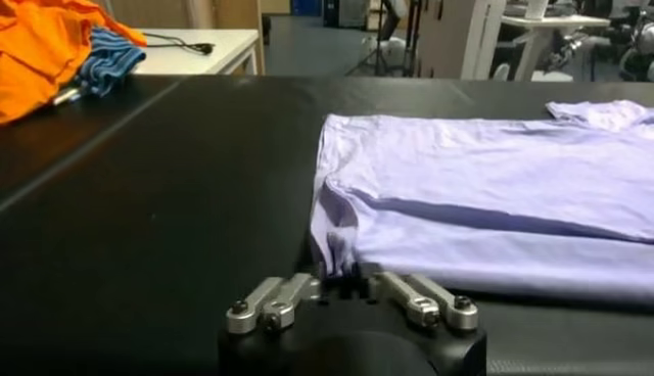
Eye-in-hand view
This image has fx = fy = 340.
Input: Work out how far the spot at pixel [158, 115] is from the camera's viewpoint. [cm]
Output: 50.0 cm.
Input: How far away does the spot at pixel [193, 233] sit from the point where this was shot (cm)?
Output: 28.3 cm.
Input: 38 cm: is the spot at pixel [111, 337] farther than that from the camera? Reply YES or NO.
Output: NO.
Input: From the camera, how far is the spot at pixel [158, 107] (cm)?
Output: 52.7 cm.
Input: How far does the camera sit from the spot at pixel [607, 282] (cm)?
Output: 22.4 cm.
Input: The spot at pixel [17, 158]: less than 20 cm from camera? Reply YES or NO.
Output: NO.
